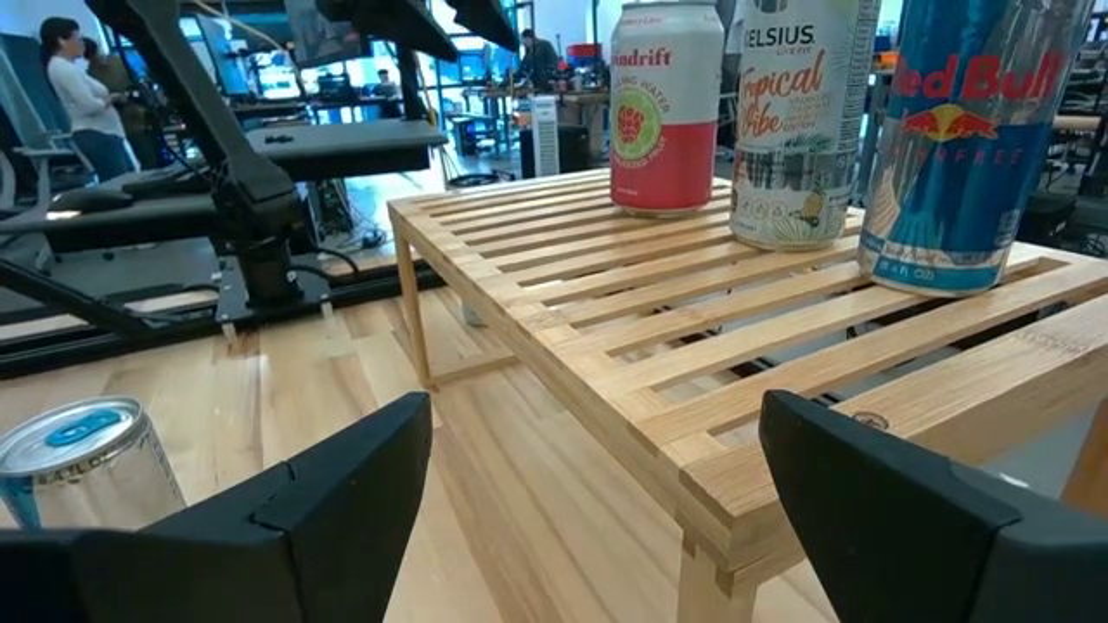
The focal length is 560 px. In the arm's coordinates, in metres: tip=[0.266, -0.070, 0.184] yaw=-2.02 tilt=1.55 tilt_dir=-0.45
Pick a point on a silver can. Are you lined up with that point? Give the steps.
Silver can: pixel (87, 475)
Going straight down, the gripper lands at: (606, 546)
Gap right in the picture ≈ -0.196 m
Gap up in the picture ≈ 0.083 m
Picture right, in the arm's axes = (cos(yaw), sin(yaw)) = (cos(-2.02), sin(-2.02)) = (-0.434, -0.901)
Picture up, in the arm's axes = (-sin(yaw), cos(yaw)) = (0.901, -0.434)
Move = gap right · picture right + gap up · picture up = -0.196 · (-0.434, -0.901) + 0.083 · (0.901, -0.434) = (0.160, 0.141) m
Target = tip + move = (0.266, -0.070) + (0.160, 0.141) = (0.426, 0.071) m
Length of the move = √(0.160² + 0.141²) = 0.213 m
Lined up (within 0.02 m)? 0.213 ≥ 0.02, so no
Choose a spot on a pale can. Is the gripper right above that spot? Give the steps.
Pale can: pixel (805, 37)
Going straight down, the gripper lands at: (606, 546)
Gap right in the picture ≈ 0.103 m
Gap up in the picture ≈ 0.169 m
Picture right, in the arm's axes = (cos(yaw), sin(yaw)) = (cos(-2.02), sin(-2.02)) = (-0.434, -0.901)
Picture up, in the arm's axes = (-sin(yaw), cos(yaw)) = (0.901, -0.434)
Move = gap right · picture right + gap up · picture up = 0.103 · (-0.434, -0.901) + 0.169 · (0.901, -0.434) = (0.108, -0.166) m
Target = tip + move = (0.266, -0.070) + (0.108, -0.166) = (0.374, -0.236) m
Length of the move = √(0.108² + (-0.166)²) = 0.198 m
Lined up (within 0.02 m)? 0.198 ≥ 0.02, so no
